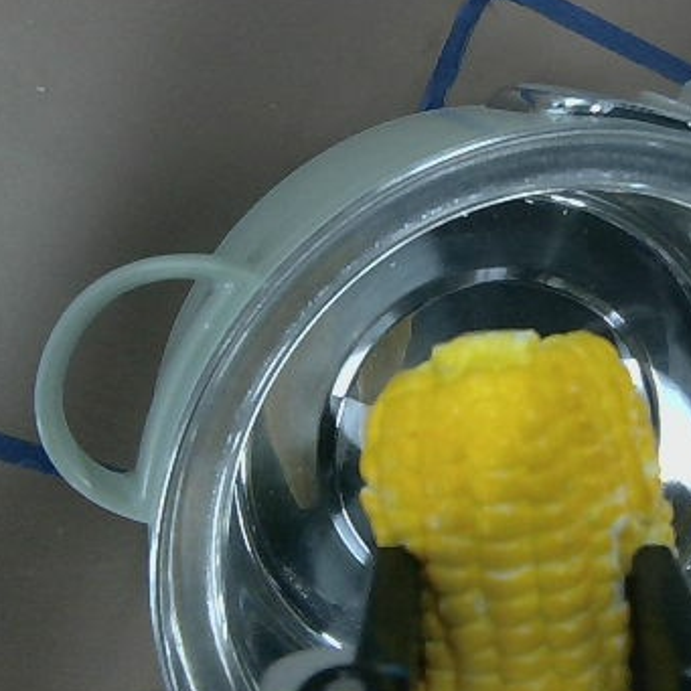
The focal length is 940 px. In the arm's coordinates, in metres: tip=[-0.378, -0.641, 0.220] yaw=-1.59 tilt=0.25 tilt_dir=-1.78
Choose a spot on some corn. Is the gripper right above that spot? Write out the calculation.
Corn: at (511, 450)
Where the gripper would land: (517, 599)
Offset right in the picture ~ 0.002 m
Offset up in the picture ~ 0.023 m
Picture right, in the arm's axes = (cos(yaw), sin(yaw)) = (cos(-1.59), sin(-1.59)) = (-0.019, -1.000)
Picture up, in the arm's axes = (-sin(yaw), cos(yaw)) = (1.000, -0.019)
Move = offset right * picture right + offset up * picture up = 0.002 * (-0.019, -1.000) + 0.023 * (1.000, -0.019) = (0.023, -0.002) m
New position = tip + move = (-0.378, -0.641) + (0.023, -0.002) = (-0.355, -0.643) m
Length of the move = sqrt(0.023**2 + (-0.002)**2) = 0.023 m
Lined up (within 0.02 m)? 0.023 >= 0.02, so no
